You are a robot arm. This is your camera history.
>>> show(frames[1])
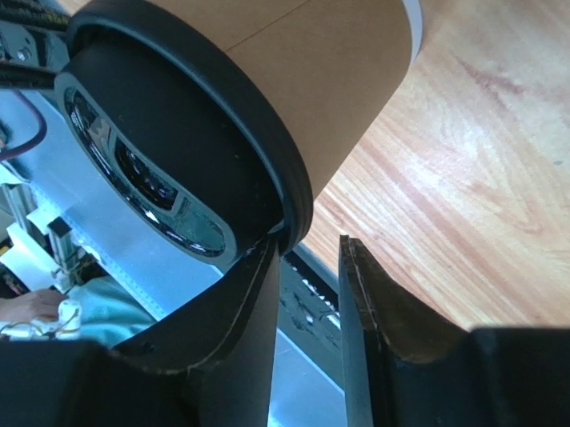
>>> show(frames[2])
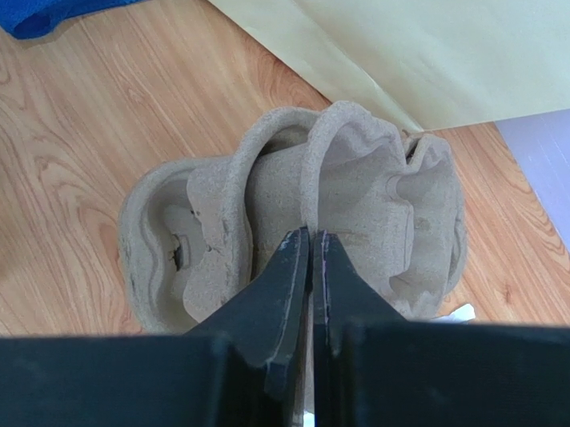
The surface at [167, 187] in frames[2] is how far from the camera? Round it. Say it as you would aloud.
Twenty-eight centimetres.

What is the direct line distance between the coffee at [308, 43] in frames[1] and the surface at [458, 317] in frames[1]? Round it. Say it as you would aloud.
Twenty-one centimetres.

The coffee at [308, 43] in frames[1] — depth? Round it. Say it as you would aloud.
Fourteen centimetres.

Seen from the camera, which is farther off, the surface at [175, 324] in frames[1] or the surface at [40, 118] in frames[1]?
The surface at [40, 118] in frames[1].

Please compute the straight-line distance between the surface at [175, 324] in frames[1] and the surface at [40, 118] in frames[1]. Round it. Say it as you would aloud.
Forty-seven centimetres.

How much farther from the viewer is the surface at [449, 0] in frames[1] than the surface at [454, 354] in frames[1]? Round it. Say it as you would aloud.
Thirteen centimetres.

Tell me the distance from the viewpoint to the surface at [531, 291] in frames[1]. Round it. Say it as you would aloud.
Twenty-four centimetres.

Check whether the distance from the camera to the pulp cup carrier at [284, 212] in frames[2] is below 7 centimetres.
No.

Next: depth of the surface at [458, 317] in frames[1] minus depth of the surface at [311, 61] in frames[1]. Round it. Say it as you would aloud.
Sixteen centimetres.

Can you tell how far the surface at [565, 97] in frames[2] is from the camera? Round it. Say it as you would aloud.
Twenty-six centimetres.

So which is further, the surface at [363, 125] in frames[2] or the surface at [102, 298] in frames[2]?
The surface at [102, 298] in frames[2].

